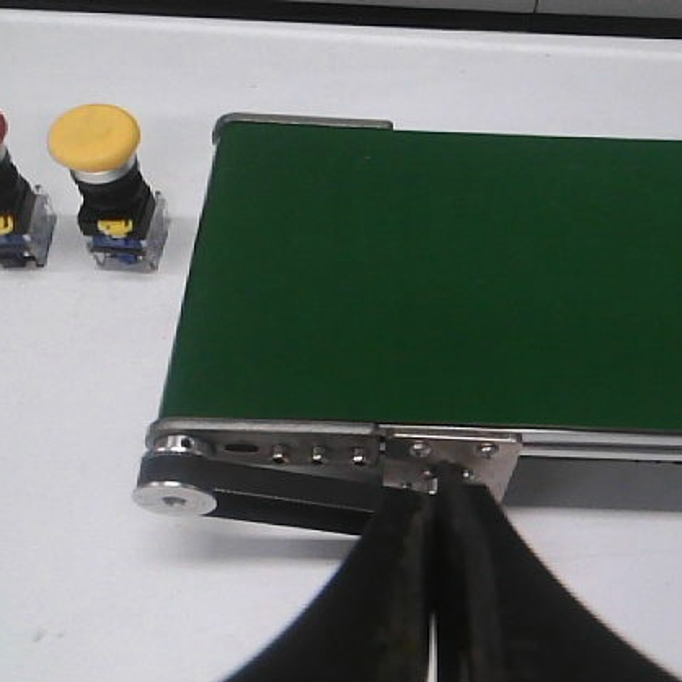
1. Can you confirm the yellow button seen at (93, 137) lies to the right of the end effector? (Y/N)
N
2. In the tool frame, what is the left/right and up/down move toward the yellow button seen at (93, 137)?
left: 13.9 centimeters and up: 3.9 centimeters
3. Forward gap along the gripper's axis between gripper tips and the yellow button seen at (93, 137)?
26.0 centimeters
